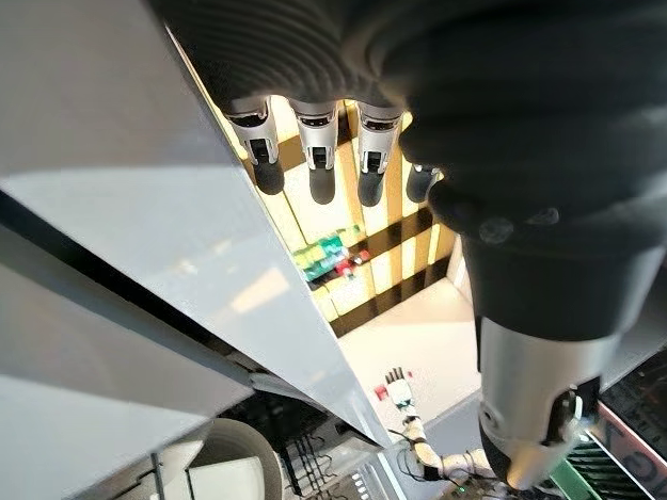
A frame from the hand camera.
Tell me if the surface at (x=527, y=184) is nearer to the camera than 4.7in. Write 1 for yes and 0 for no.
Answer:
1
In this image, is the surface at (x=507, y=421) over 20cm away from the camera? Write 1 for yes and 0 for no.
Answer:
0
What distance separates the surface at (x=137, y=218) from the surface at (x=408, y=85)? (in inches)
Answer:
3.2in or so.
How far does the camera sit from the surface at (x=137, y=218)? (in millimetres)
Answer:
98mm from the camera.
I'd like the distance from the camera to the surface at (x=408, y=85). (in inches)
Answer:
Around 2.6in.
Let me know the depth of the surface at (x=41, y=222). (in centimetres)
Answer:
Roughly 12.5cm.
